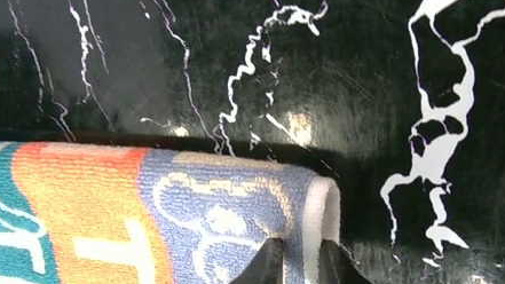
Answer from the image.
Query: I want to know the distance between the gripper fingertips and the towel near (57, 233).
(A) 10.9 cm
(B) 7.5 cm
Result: (A) 10.9 cm
